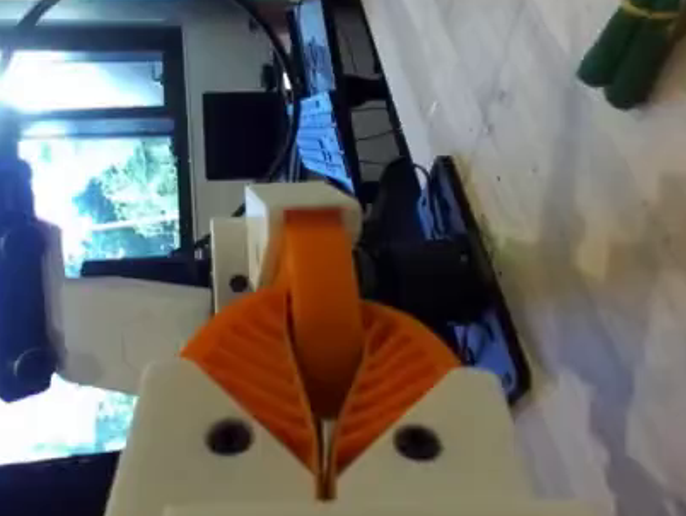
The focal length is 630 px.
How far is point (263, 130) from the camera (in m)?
2.15
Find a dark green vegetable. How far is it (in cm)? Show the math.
Position in the image: (639, 41)
Edge pixels: (619, 5), (677, 39)
Size in the image = sqrt((677 - 619)**2 + (39 - 5)**2) = 67 px
True size ~ 2.9 cm
Distance = focal length * true size / size in the image = 630 * 2.9 / 67 = 27.3 cm
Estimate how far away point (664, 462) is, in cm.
28.6
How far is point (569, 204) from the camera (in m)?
0.36
